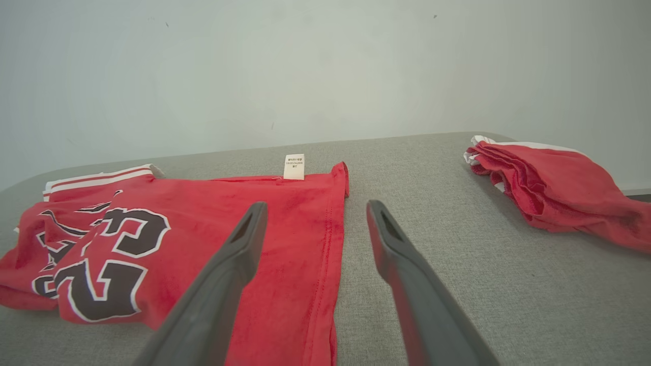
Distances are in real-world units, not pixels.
Q1. Distance, the spot at pixel x=154, y=66 to the spot at pixel x=342, y=102? Tell me briefly.
A1. 45.1 cm

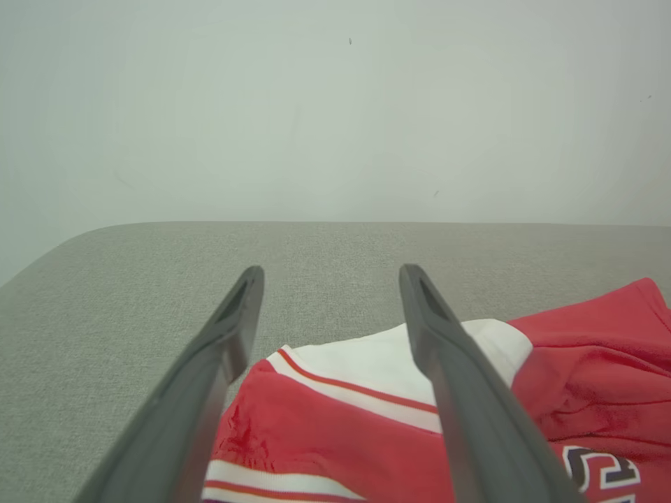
Q2. Distance, the spot at pixel x=221, y=72 to the spot at pixel x=363, y=364? Tell me briefly.
A2. 54.8 cm

